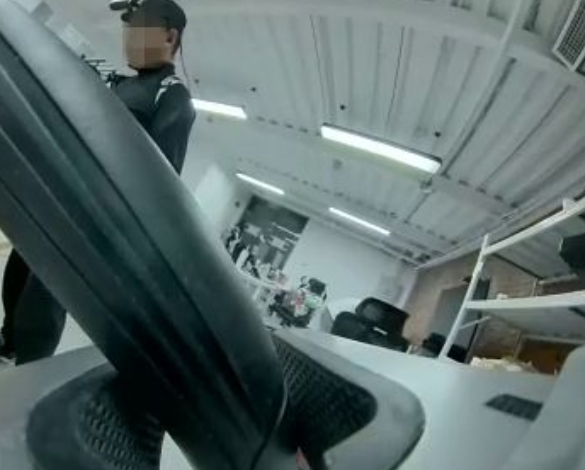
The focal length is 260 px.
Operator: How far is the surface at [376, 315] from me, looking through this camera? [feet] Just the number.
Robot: 5.3
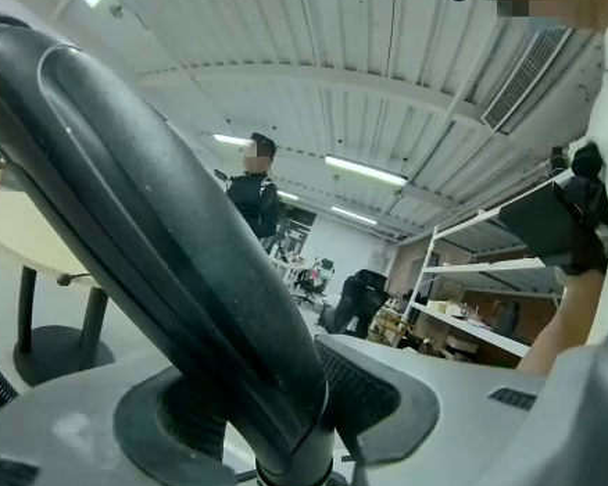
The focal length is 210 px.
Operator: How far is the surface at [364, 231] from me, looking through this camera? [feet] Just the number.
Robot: 17.2
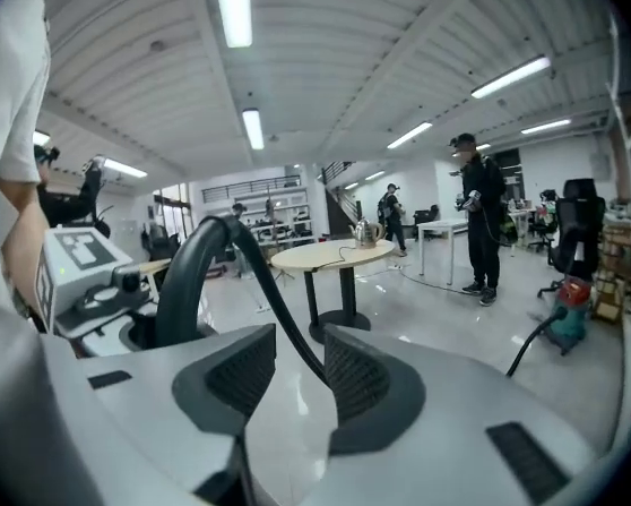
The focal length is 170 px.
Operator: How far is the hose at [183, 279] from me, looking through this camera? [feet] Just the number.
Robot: 0.4
